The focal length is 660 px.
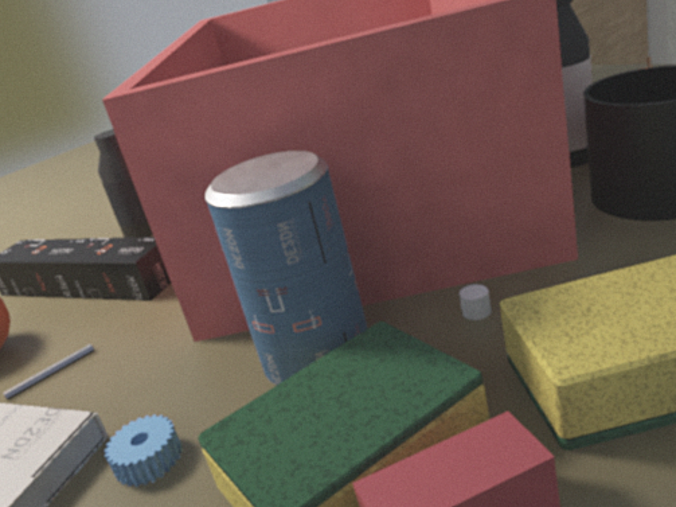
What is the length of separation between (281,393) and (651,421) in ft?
0.545

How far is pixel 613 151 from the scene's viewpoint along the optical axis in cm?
44.7

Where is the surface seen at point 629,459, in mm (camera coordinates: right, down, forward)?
(123, 87, 284)

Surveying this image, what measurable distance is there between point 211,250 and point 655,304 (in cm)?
25.3

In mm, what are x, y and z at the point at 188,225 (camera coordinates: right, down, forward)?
(-93, -18, 410)

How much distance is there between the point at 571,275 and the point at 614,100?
0.162 m

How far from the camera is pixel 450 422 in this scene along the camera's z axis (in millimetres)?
297

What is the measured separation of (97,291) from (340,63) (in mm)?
293

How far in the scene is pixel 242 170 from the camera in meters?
0.356

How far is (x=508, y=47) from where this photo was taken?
0.371 meters

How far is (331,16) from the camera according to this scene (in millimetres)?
707

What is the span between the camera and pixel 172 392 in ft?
1.319

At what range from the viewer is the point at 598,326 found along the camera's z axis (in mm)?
304

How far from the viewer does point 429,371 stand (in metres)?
0.311

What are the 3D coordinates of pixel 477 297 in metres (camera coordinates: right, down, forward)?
(0.082, 0.026, 0.392)

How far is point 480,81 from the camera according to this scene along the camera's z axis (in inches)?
14.89
